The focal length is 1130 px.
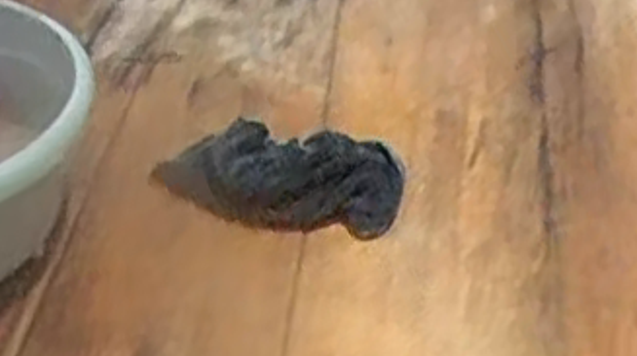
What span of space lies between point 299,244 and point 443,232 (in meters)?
0.118

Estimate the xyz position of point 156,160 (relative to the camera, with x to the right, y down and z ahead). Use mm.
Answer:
(-152, -16, 1056)

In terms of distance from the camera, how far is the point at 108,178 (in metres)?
1.033

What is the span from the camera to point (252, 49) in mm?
1236

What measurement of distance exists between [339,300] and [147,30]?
55.1 cm

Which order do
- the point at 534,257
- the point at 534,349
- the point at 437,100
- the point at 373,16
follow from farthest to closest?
the point at 373,16, the point at 437,100, the point at 534,257, the point at 534,349

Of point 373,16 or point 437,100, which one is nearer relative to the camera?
point 437,100

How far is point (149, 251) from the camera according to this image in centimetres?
93.3

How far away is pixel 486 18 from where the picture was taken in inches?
49.02

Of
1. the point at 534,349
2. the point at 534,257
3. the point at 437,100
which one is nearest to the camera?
the point at 534,349

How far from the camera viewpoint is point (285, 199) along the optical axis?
937 millimetres

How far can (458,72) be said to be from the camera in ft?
3.845

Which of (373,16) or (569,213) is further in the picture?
(373,16)

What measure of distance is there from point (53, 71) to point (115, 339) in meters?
0.287

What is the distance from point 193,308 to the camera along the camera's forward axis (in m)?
0.873

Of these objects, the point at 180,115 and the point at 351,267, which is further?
the point at 180,115

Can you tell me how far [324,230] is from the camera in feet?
3.069

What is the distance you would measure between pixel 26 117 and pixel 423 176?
1.186ft

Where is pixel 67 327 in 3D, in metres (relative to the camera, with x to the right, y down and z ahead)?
(-0.191, 0.114, 0.848)

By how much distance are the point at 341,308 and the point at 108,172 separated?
29.5 cm

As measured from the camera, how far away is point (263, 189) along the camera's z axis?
0.940 meters

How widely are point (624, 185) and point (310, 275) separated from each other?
0.267 metres

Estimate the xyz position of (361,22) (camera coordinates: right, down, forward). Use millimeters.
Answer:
(48, -176, 1276)
